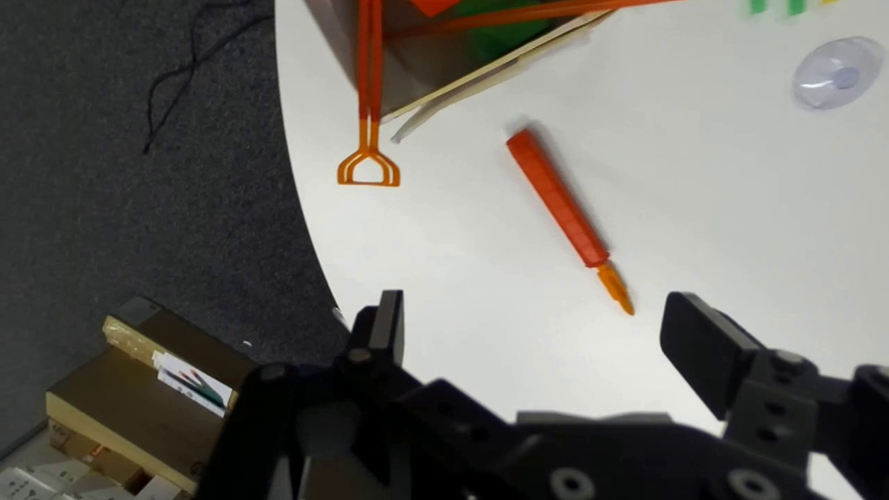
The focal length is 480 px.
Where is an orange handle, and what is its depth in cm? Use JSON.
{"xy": [526, 150], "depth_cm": 38.8}
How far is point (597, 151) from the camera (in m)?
0.385
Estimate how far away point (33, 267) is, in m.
1.952
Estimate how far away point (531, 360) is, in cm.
49.3
